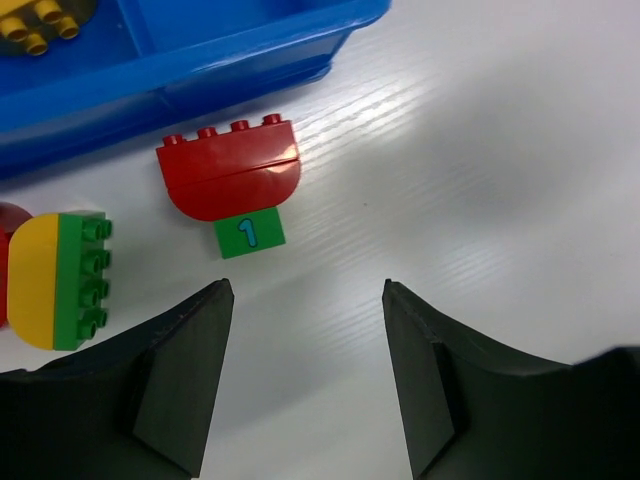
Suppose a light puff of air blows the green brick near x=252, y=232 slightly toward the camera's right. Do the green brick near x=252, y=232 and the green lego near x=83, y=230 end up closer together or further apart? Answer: Further apart.
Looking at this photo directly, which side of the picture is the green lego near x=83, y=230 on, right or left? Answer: Left.
